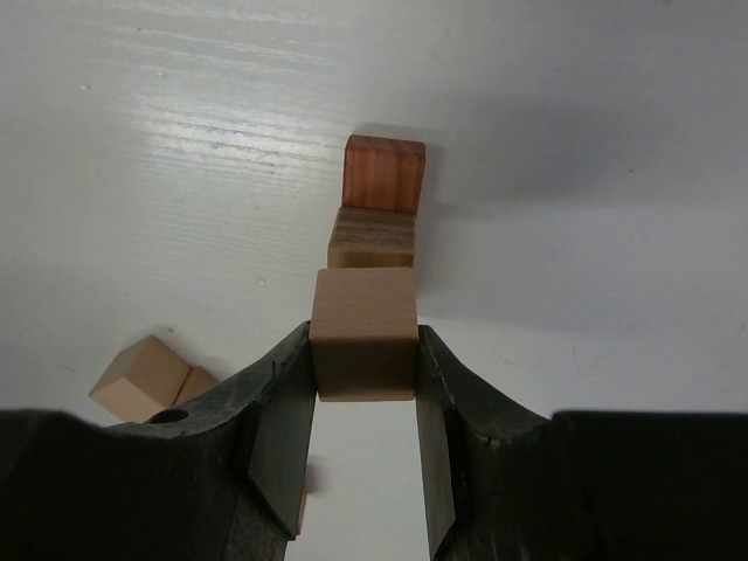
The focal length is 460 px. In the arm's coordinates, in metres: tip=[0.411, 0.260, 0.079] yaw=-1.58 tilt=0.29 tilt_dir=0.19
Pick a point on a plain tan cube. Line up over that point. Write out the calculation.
Plain tan cube: at (365, 318)
Spot straight below the gripper: (367, 335)
Offset right in the picture: about 0.001 m
Offset up in the picture: about 0.014 m
Picture right, in the arm's axes = (cos(yaw), sin(yaw)) = (cos(-1.58), sin(-1.58)) = (-0.009, -1.000)
Picture up, in the arm's axes = (-sin(yaw), cos(yaw)) = (1.000, -0.009)
Move = offset right * picture right + offset up * picture up = 0.001 * (-0.009, -1.000) + 0.014 * (1.000, -0.009) = (0.014, -0.001) m
Target = tip + move = (0.411, 0.260) + (0.014, -0.001) = (0.425, 0.259) m
Distance to move = sqrt(0.014^2 + (-0.001)^2) = 0.014 m
Lined up to begin with (within 0.02 m)? 0.014 < 0.02, so yes
